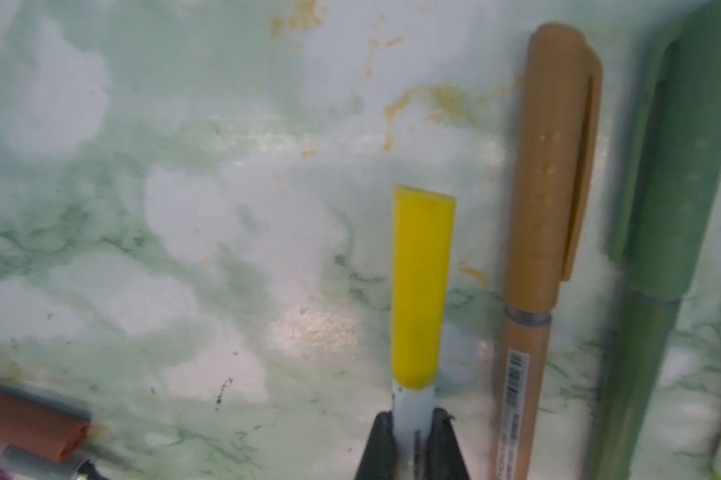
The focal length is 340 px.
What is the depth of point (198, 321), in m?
0.106
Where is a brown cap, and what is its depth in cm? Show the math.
Position in the image: (561, 86)
Endpoints: (515, 165), (590, 172)
Span in pixels = sqrt((590 - 515)^2 + (172 - 165)^2) = 75 px
Actual span ≈ 1.6 cm
Depth = focal length * actual span / span in pixels = 340 * 1.6 / 75 = 7.3 cm
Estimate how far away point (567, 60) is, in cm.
6.7
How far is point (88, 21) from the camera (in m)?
0.084
